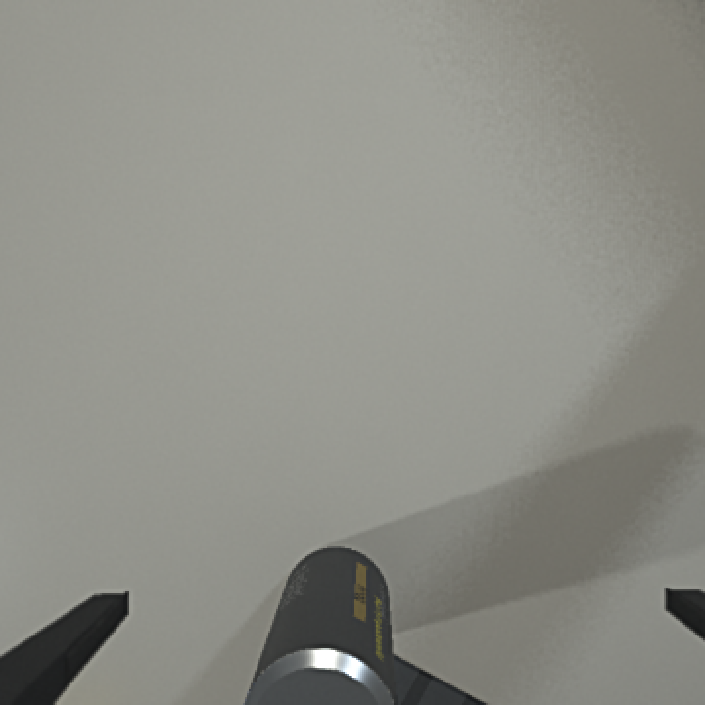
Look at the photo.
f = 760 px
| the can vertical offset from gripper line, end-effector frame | 5.2 cm down |
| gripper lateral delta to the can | 1.6 cm to the left |
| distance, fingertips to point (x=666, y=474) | 28.0 cm |
